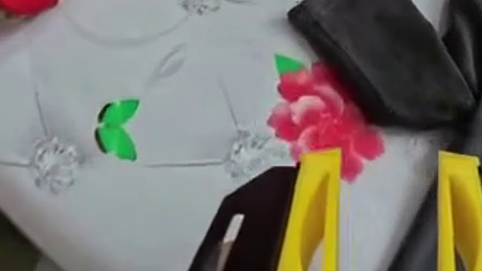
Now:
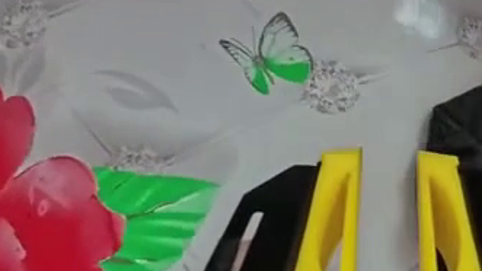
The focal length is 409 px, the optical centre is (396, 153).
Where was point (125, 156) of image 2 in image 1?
out of view
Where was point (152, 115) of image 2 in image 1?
out of view
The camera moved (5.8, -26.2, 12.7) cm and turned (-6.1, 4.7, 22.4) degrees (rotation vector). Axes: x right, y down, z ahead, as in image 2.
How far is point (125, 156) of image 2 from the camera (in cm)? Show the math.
In image 1: out of view, so can't triangulate
Estimated depth: about 18.3 cm
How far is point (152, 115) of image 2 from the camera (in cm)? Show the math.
In image 1: out of view, so can't triangulate
Estimated depth: about 19.2 cm
